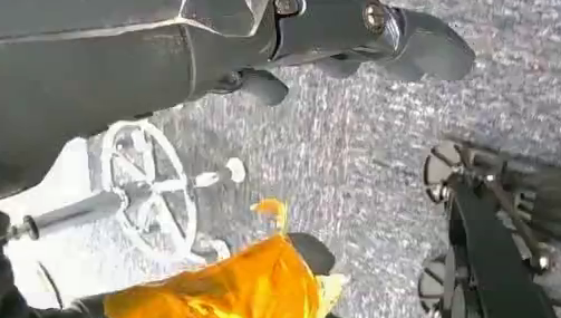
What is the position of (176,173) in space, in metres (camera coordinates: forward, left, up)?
(0.769, 0.157, -0.024)

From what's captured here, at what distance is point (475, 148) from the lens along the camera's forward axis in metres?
0.44

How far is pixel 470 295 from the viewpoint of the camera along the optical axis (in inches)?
10.60

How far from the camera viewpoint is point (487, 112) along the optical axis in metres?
0.44

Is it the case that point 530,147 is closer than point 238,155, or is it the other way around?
point 530,147

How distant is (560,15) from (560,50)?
29 mm

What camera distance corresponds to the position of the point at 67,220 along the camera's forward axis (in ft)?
2.28

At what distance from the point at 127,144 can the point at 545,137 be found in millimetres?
632

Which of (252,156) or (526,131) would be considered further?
(252,156)

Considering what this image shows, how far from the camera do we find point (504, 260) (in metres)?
0.29

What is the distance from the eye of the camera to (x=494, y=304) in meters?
0.25

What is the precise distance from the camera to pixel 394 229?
1.804 feet

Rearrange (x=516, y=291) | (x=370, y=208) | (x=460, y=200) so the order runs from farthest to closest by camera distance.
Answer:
(x=370, y=208), (x=460, y=200), (x=516, y=291)

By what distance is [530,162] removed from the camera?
0.42 metres

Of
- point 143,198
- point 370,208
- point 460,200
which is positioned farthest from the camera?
point 143,198

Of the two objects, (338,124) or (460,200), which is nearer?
(460,200)

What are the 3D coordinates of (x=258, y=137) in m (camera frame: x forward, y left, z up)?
(0.670, 0.028, 0.028)

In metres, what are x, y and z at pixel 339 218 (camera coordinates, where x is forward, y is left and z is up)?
(0.607, -0.077, -0.076)

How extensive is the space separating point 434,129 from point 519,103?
91 mm

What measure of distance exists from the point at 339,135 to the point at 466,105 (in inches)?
6.50

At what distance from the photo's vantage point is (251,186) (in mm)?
704

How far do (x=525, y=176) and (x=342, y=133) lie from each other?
0.22 metres
